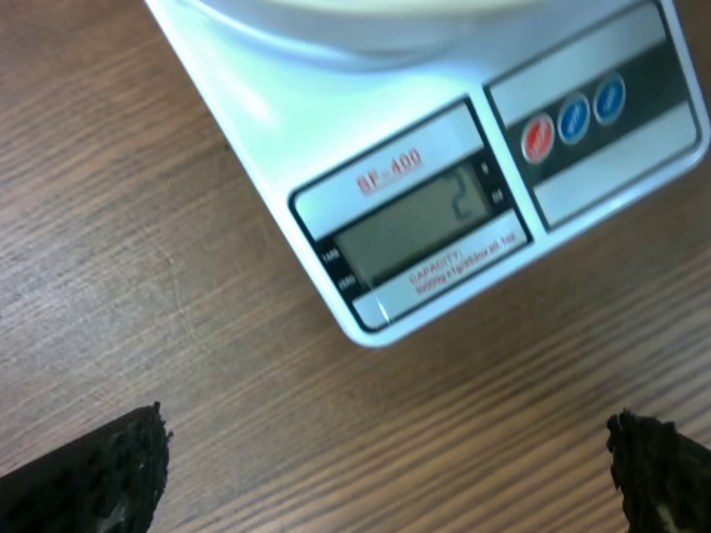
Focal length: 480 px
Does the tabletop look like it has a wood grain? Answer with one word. Yes
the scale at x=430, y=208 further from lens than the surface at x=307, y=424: No
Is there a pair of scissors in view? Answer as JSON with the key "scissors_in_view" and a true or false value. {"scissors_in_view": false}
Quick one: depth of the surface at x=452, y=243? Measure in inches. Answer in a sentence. It's 6.4 in away.
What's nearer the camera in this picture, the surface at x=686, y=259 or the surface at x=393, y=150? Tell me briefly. The surface at x=393, y=150, it seems.
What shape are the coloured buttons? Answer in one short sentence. The coloured buttons are round.
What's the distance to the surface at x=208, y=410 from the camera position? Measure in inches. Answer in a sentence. The camera is 7.2 in from the surface at x=208, y=410.
